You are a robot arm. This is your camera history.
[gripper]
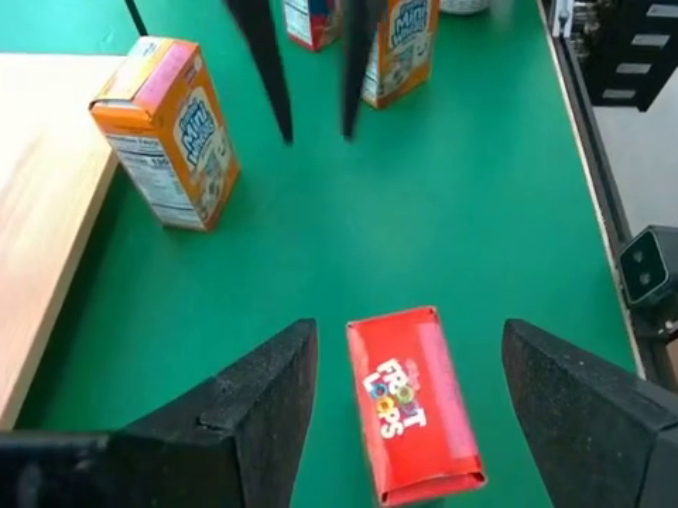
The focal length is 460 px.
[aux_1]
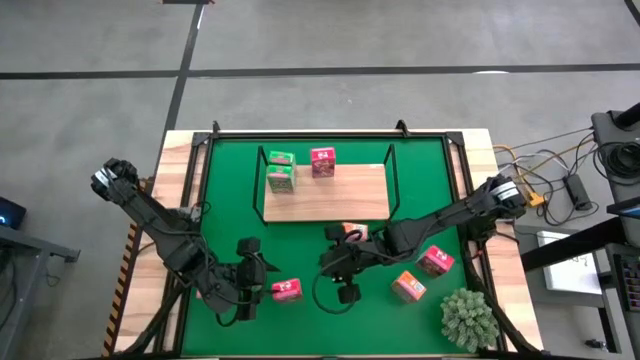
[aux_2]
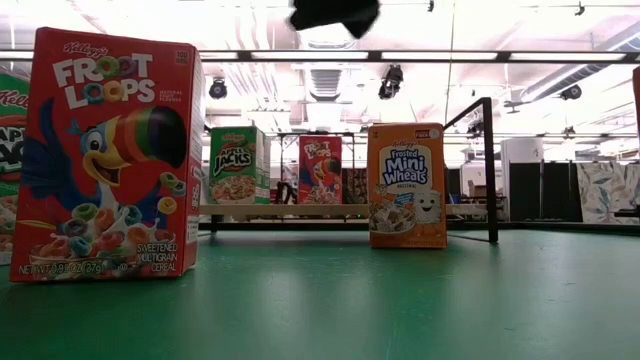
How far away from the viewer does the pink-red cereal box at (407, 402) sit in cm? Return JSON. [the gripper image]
{"estimate_cm": 17.7}

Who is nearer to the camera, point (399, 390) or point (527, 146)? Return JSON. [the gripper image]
{"estimate": "point (399, 390)"}

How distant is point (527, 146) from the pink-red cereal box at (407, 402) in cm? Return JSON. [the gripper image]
{"estimate_cm": 31.8}

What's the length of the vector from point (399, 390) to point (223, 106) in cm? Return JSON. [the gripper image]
{"estimate_cm": 35.9}

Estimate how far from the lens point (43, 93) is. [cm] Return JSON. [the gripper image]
{"estimate_cm": 40.0}

